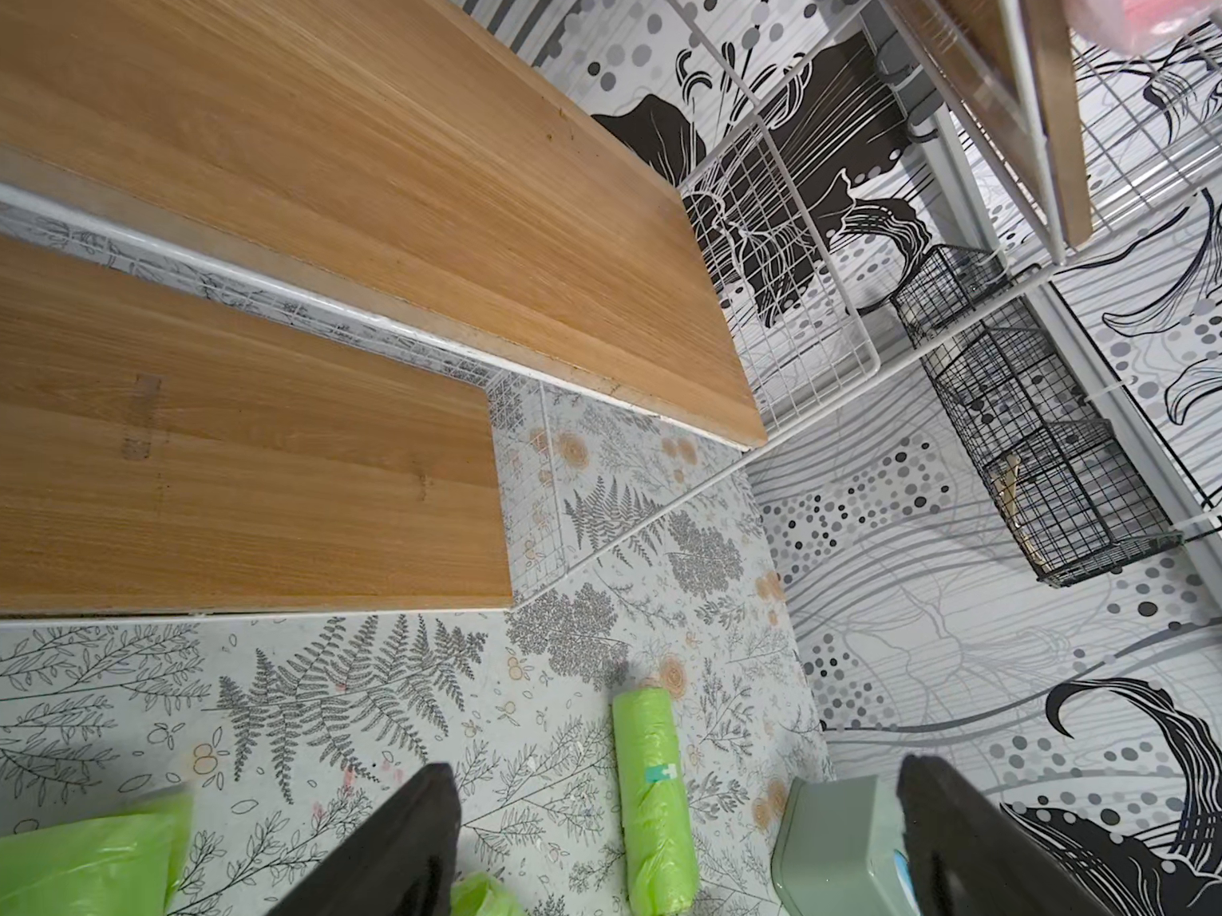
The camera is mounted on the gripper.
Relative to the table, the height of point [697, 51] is 29.0 centimeters.
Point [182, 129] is 24.7 centimeters above the table.
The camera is 36.5 centimeters above the table.
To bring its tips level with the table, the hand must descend 29.3 centimeters.
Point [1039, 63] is 40.5 centimeters above the table.
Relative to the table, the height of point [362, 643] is 0.0 centimeters.
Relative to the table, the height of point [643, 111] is 23.1 centimeters.
